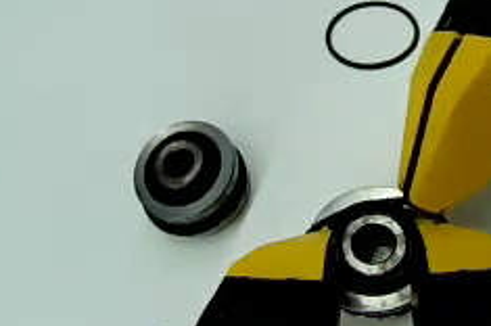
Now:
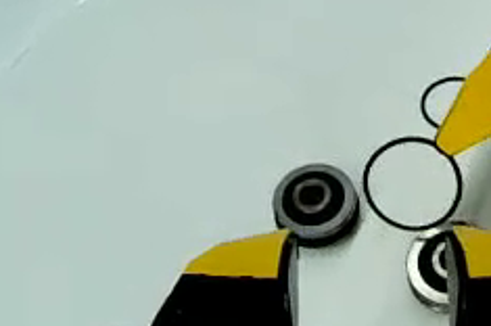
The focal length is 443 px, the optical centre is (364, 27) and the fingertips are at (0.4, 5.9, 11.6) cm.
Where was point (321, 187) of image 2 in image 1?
[190, 151]
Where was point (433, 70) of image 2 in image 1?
out of view
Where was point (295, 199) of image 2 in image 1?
[158, 170]
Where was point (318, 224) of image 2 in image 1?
[188, 203]
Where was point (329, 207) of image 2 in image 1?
[200, 179]
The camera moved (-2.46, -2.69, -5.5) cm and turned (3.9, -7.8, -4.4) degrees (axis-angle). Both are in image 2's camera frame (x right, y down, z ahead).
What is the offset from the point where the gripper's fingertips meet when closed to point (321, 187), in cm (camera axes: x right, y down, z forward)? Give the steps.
Match in image 1: (190, 151)
Lens distortion: too large to triangulate
Estimated depth ≈ 20.8 cm
Right of the camera ≈ -2.2 cm
Down from the camera ≈ 7.9 cm
From the fingertips = (right, down, depth) - fingertips = (-2.2, 7.9, 20.8) - (0.4, 5.9, 11.6) = (-2.6, 2.0, 9.2) cm
Is that point where the fingertips would close? no
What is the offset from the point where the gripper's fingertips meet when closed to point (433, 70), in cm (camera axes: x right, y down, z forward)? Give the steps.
Match in image 1: out of view, so can't triangulate
Estimated depth ≈ 28.9 cm
Right of the camera = (x - centre x) · depth / focal length = (433 - 364) · 28.9 / 443 = 4.5 cm
Down from the camera = (y - centre y) · depth / focal length = (70 - 27) · 28.9 / 443 = 2.8 cm
From the fingertips = (right, down, depth) - fingertips = (4.5, 2.8, 28.9) - (0.4, 5.9, 11.6) = (4.1, -3.1, 17.3) cm
Is that point where the fingertips would close? no
